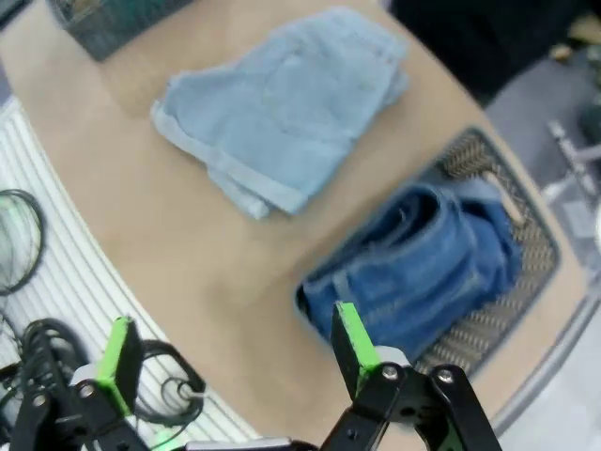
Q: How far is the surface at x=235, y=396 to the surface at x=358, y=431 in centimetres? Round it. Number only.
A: 41
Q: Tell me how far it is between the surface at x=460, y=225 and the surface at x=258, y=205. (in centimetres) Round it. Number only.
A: 25
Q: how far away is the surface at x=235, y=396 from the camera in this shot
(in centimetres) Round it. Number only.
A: 43
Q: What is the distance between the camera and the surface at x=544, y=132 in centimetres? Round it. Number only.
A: 148
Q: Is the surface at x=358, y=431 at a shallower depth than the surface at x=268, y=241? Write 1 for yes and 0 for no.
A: 1
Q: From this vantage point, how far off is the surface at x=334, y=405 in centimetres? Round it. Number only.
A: 44
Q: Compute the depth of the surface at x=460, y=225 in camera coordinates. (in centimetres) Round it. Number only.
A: 31
